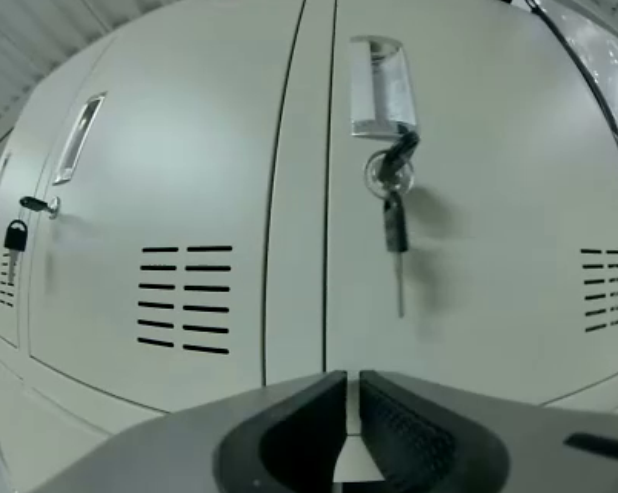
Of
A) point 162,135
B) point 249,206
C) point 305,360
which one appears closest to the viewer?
point 305,360

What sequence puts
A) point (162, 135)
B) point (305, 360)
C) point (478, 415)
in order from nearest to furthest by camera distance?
point (478, 415) < point (305, 360) < point (162, 135)

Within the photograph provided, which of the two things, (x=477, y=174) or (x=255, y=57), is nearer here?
(x=477, y=174)

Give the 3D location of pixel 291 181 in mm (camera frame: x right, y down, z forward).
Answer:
(-10, -36, 128)

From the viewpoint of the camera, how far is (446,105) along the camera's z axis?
0.126 m

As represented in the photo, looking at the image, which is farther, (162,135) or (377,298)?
(162,135)

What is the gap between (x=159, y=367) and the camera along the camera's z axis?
11.6 cm

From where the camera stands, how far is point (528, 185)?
0.353 feet

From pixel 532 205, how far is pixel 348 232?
120mm

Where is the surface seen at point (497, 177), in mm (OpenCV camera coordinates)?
(113, -45, 112)

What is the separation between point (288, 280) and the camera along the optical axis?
0.382 feet

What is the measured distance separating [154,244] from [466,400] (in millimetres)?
173

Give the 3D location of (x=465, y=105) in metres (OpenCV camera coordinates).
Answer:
(0.103, -0.100, 0.125)

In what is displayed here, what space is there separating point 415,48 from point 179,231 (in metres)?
0.216

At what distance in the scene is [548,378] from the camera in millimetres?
81

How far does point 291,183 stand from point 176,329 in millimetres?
104

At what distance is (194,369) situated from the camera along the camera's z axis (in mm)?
113

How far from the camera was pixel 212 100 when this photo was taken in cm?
15.1

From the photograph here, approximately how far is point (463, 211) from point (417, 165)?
0.037 meters

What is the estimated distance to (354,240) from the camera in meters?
0.116

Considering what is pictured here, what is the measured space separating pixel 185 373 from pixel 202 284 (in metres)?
0.051

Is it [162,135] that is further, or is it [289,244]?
[162,135]

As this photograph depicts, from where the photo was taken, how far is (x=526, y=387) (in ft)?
0.273
